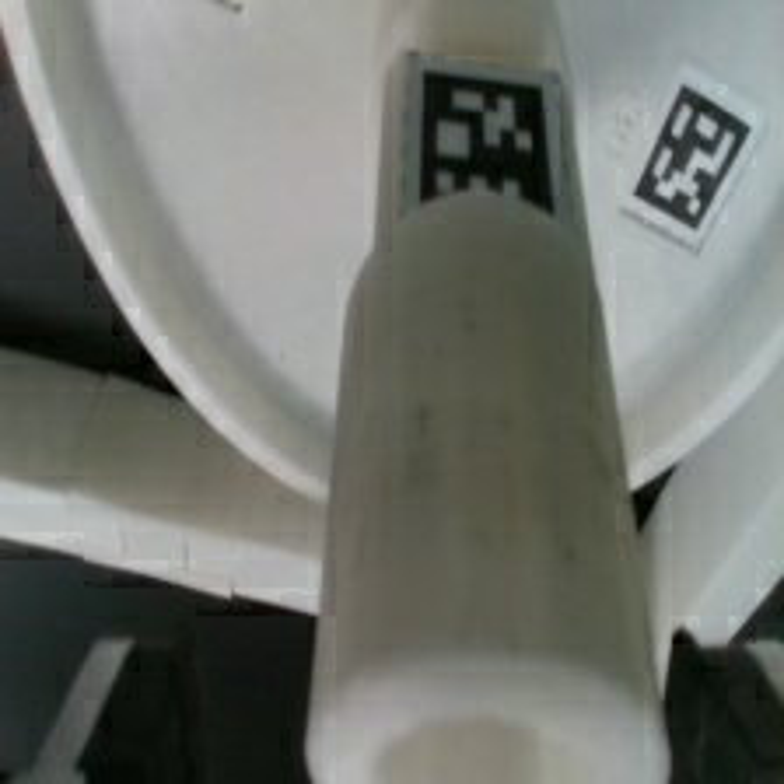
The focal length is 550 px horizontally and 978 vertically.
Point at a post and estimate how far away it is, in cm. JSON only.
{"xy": [474, 456], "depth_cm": 6.2}
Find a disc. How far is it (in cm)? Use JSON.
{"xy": [246, 211], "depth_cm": 15.5}
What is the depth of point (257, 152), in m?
0.146
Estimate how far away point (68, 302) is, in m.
0.182
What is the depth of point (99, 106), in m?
0.141
